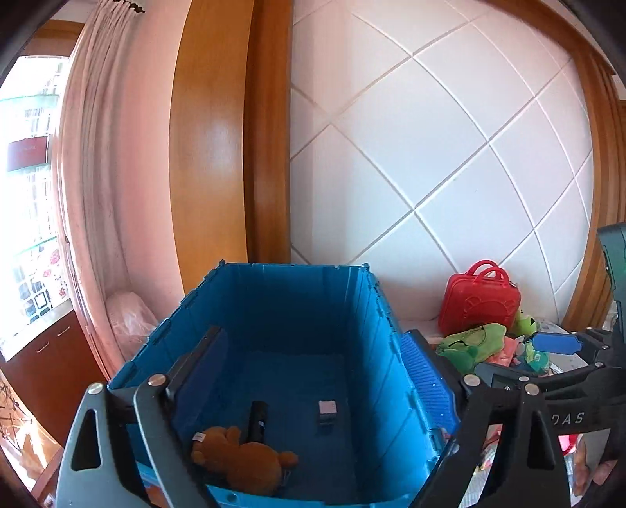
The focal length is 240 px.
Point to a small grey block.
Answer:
[327,408]

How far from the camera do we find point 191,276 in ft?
2.834

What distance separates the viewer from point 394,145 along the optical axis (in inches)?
27.72

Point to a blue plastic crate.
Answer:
[375,312]

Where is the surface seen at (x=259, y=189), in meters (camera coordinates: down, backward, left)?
(-0.215, -0.741, 0.163)

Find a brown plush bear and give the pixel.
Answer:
(243, 460)

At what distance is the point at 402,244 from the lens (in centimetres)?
81.0

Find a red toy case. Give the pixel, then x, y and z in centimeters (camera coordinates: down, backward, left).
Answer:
(479, 296), at (13.3, -64.6, -55.8)

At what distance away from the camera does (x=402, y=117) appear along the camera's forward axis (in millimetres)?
662

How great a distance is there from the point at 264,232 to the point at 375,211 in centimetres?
38.2

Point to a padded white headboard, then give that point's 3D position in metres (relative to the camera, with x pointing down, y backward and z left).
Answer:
(430, 156), at (-0.339, -0.688, -0.404)

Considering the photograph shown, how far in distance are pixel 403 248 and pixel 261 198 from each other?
0.516m

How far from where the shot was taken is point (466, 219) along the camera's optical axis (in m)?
0.729

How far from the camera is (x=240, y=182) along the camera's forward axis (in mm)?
693

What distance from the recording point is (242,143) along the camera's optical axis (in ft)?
2.136

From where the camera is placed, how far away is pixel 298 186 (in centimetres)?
81.5

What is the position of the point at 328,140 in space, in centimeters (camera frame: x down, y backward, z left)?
(-39.1, -74.1, -5.9)

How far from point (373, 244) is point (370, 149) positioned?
0.330 meters

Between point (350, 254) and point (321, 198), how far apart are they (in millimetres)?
228
